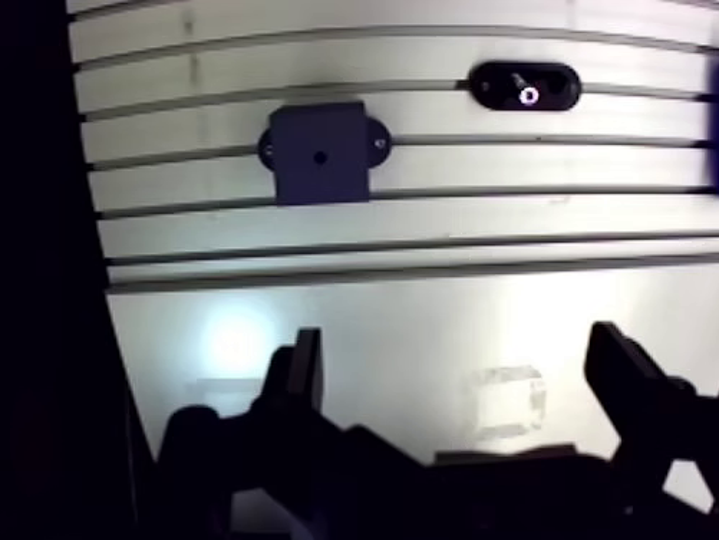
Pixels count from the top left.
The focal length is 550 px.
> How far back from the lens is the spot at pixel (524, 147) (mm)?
489 millimetres
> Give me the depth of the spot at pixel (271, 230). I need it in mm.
517 millimetres
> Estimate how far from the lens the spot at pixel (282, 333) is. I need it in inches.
21.5 inches
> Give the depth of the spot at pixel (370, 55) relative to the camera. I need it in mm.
457 millimetres
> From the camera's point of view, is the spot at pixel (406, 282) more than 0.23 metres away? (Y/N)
Y
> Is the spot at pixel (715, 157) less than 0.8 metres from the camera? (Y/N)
Y
